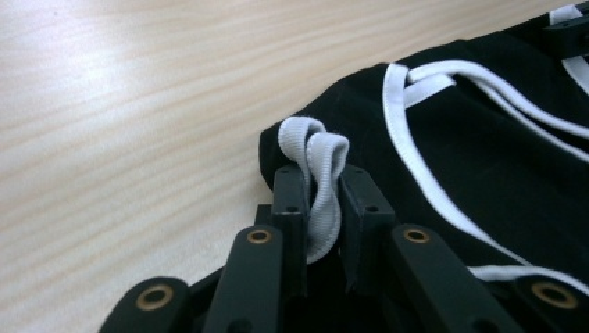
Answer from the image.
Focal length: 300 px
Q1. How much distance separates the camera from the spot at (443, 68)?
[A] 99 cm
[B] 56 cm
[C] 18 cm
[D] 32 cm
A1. C

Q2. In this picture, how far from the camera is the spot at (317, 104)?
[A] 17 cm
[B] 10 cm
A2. A

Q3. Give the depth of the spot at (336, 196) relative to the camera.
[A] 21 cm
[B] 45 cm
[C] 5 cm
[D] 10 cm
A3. D

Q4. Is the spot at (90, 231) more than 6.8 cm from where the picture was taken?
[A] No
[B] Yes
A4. B

